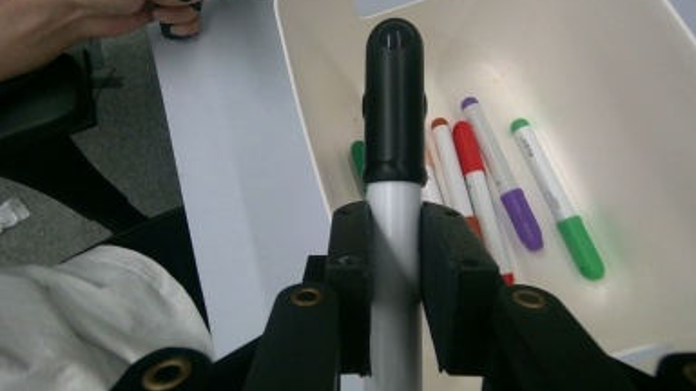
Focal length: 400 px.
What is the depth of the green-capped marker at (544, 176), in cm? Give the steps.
Actual size ≈ 13.4 cm
Edges: (516, 119), (596, 280)
Apparent size = √((596 - 516)² + (280 - 119)²) = 180 px
Depth = focal length × actual size / apparent size = 400 × 13.4 / 180 = 29.8 cm
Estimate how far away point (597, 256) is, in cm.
27.8
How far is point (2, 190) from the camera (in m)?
1.204
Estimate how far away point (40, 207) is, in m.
1.171
